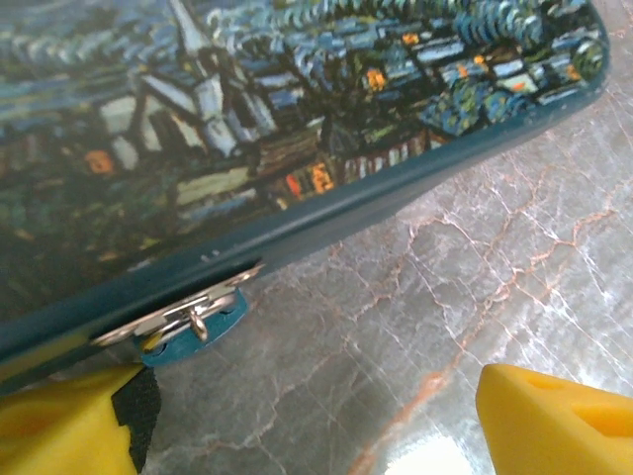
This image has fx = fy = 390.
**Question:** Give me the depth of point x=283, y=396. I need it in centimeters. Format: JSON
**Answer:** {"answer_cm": 11.0}

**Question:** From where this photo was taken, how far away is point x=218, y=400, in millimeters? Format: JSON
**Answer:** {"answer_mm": 105}

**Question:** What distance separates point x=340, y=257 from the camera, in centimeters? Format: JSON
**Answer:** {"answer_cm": 12.6}

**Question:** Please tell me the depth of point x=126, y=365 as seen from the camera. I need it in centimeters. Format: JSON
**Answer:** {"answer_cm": 8.8}

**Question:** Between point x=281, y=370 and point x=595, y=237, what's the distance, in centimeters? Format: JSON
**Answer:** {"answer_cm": 14.0}

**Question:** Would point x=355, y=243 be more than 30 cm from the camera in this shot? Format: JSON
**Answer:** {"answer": false}

